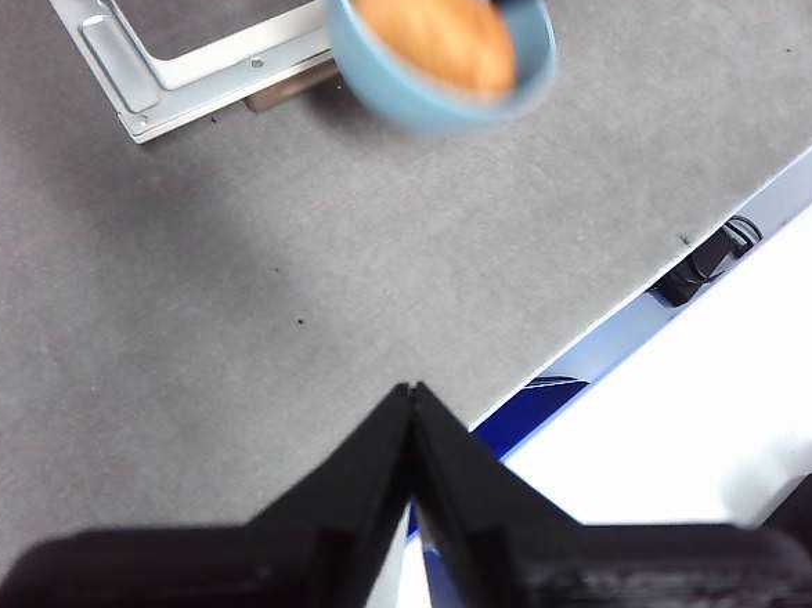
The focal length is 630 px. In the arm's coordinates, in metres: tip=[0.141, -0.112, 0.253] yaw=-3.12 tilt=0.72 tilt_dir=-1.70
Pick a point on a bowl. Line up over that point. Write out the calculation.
Bowl: pixel (443, 78)
Where the gripper would land: (356, 482)
Gap right in the image ≈ 0.035 m
Gap up in the image ≈ 0.188 m
Image right, in the arm's axes = (cos(yaw), sin(yaw)) = (cos(-3.12), sin(-3.12)) = (-1.000, -0.022)
Image up, in the arm's axes = (-sin(yaw), cos(yaw)) = (0.022, -1.000)
Move = gap right × image right + gap up × image up = 0.035 × (-1.000, -0.022) + 0.188 × (0.022, -1.000) = (-0.031, -0.189) m
Target = tip + move = (0.141, -0.112) + (-0.031, -0.189) = (0.110, -0.301) m
Length of the move = √((-0.031)² + (-0.189)²) = 0.192 m
Lined up to begin with (within 0.02 m)? 0.192 ≥ 0.02, so no
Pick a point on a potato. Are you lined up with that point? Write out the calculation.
Potato: pixel (435, 24)
Where the gripper would land: (356, 482)
Gap right in the image ≈ 0.030 m
Gap up in the image ≈ 0.214 m
Image right, in the arm's axes = (cos(yaw), sin(yaw)) = (cos(-3.12), sin(-3.12)) = (-1.000, -0.022)
Image up, in the arm's axes = (-sin(yaw), cos(yaw)) = (0.022, -1.000)
Move = gap right × image right + gap up × image up = 0.030 × (-1.000, -0.022) + 0.214 × (0.022, -1.000) = (-0.025, -0.215) m
Target = tip + move = (0.141, -0.112) + (-0.025, -0.215) = (0.116, -0.327) m
Length of the move = √((-0.025)² + (-0.215)²) = 0.216 m
Lined up (within 0.02 m)? 0.216 ≥ 0.02, so no
